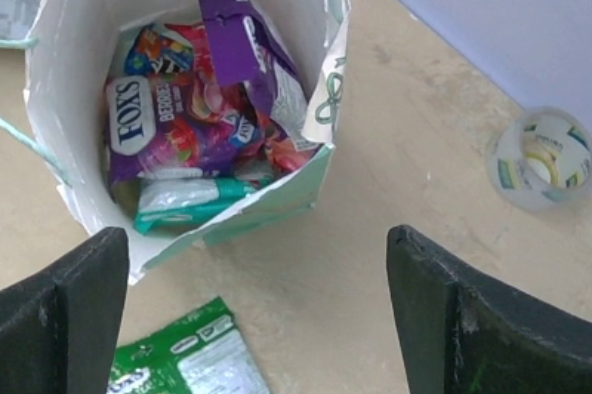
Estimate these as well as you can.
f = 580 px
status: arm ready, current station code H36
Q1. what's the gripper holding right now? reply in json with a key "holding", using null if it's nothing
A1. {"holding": null}

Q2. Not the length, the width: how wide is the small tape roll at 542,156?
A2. Around 104 mm.

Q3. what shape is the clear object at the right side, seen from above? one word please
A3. round

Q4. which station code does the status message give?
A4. station code H36

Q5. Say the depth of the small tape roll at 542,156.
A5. Around 586 mm.

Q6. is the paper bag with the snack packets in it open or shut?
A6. open at the top

